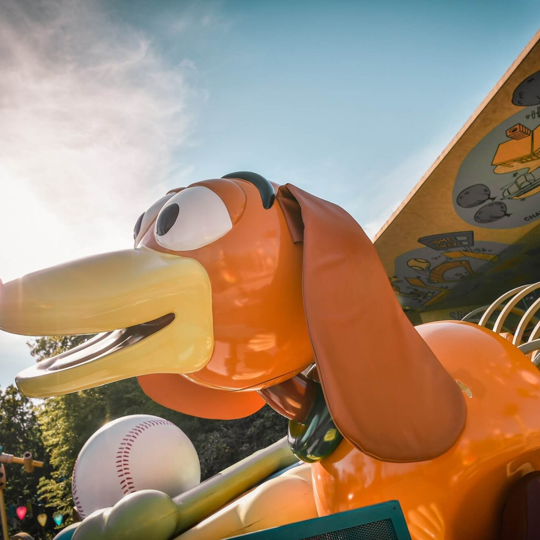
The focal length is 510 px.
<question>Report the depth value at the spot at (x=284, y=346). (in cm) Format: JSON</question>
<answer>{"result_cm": 81.7}</answer>
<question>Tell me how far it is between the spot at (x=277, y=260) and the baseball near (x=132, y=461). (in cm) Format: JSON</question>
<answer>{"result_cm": 104.7}</answer>
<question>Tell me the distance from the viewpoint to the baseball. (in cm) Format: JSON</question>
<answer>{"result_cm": 152.9}</answer>
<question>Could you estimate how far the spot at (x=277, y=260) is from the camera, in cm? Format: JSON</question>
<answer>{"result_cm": 81.2}</answer>
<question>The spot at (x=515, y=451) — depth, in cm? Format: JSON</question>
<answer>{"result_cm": 76.6}</answer>
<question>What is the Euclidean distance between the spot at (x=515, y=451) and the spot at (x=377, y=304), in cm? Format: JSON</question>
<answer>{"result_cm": 30.5}</answer>
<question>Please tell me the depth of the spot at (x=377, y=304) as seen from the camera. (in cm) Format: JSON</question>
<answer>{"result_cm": 74.8}</answer>
